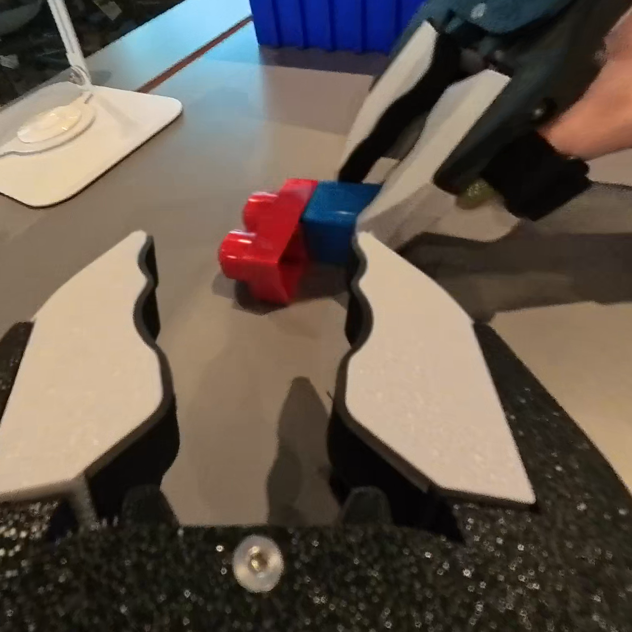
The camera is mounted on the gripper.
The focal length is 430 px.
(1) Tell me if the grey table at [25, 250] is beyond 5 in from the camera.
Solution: yes
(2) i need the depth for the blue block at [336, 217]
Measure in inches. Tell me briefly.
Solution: 8.1 in.
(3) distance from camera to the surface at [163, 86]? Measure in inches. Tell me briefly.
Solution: It's roughly 15.7 in from the lens.
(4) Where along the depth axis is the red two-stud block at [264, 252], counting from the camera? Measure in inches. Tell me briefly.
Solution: I'd say 7.9 in.
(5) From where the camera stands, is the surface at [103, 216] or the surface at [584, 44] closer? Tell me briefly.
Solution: The surface at [584, 44] is in front.
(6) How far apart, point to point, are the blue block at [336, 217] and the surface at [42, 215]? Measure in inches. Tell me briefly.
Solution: Just about 9.1 in.
